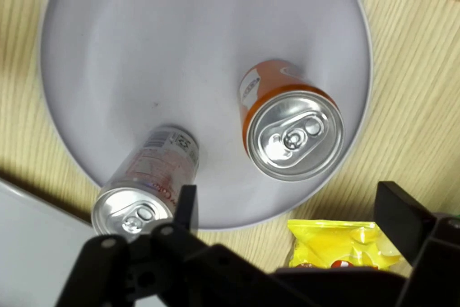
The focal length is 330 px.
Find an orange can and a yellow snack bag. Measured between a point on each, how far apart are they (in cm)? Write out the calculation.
Orange can: pixel (292, 125), depth ≈ 18.2 cm
Yellow snack bag: pixel (336, 243), depth ≈ 28.6 cm
Difference in the image plane ≈ 10.8 cm
Depth difference = 28.6 - 18.2 = 10.4 cm
Total distance = √(difference in the image plane² + depth difference²) = √(10.8² + 10.4²) = 15.0 cm
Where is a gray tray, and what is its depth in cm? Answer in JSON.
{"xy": [7, 240], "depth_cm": 34.6}
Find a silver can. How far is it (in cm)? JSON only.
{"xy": [136, 202], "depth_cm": 20.2}
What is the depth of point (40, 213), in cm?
33.0
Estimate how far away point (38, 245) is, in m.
0.35
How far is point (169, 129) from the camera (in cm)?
28.1
